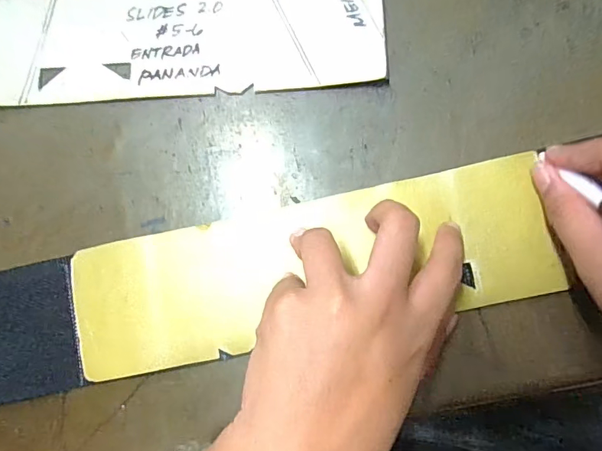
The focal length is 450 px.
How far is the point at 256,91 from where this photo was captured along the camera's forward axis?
26.7cm

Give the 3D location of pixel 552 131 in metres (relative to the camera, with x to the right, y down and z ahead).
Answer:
(0.139, -0.052, 0.251)

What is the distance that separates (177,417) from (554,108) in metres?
0.274

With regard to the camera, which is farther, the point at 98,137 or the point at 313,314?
the point at 98,137

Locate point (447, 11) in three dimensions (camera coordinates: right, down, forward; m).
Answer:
(0.086, -0.126, 0.266)

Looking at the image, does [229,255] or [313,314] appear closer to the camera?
[313,314]

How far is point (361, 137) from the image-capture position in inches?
10.25

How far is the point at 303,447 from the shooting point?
0.513ft

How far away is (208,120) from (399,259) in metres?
0.147

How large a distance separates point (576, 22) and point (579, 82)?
1.41 inches

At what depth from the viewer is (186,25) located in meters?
0.274

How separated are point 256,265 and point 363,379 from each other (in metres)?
0.103

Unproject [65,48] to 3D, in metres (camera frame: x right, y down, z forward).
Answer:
(-0.149, -0.112, 0.278)

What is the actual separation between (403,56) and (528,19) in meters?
0.074

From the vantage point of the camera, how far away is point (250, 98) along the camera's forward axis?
0.876 ft

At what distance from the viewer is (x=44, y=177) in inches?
10.75

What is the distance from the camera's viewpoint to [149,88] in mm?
271

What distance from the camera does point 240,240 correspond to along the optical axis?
0.839 feet

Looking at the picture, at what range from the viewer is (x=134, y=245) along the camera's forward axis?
257 mm

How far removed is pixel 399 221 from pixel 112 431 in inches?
7.88

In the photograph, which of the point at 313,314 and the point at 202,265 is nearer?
the point at 313,314
